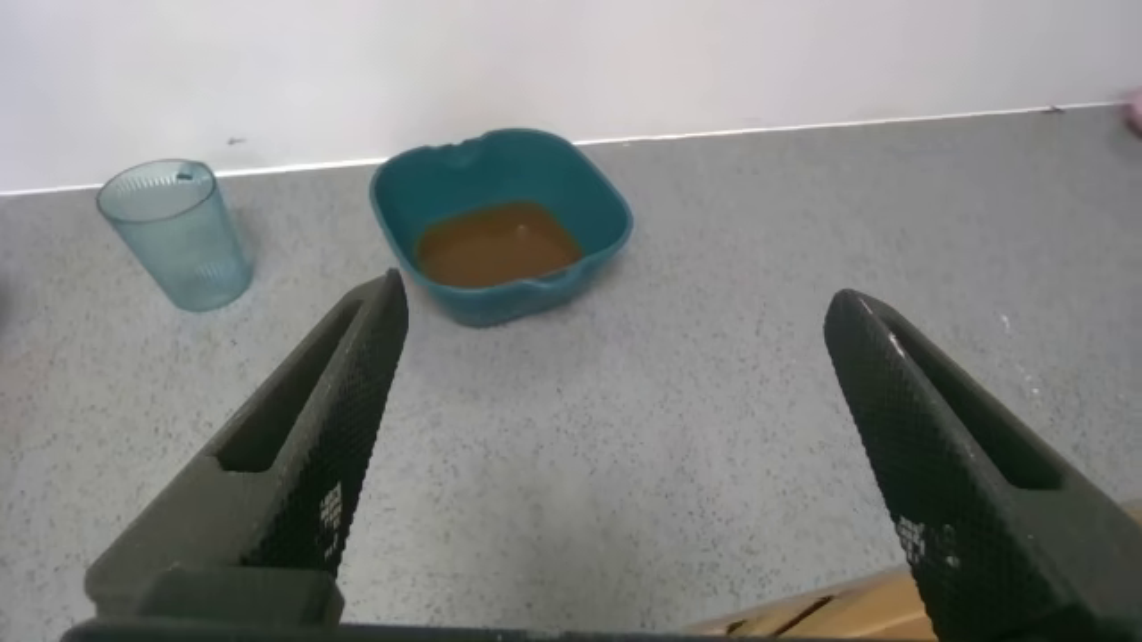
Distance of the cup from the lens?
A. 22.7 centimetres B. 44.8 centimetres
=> B
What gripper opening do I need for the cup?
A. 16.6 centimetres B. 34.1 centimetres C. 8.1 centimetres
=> C
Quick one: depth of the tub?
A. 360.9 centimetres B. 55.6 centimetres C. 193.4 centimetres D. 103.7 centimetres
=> B
